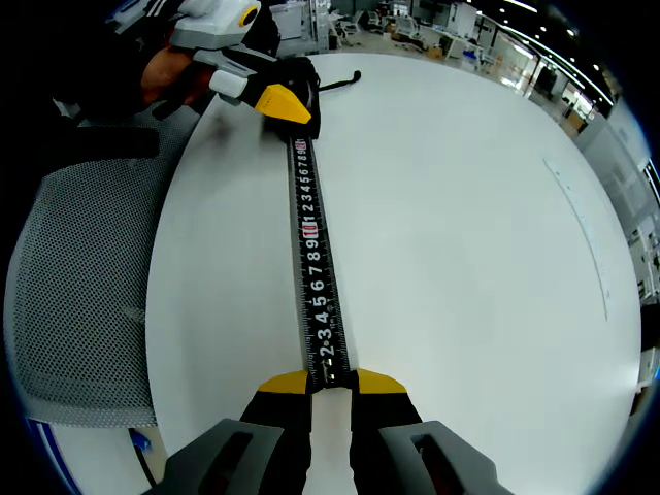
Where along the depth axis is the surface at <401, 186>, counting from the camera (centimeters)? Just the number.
16.5
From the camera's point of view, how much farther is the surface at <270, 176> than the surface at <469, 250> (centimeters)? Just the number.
2.9
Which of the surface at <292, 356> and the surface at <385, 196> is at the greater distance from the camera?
surface at <385, 196>
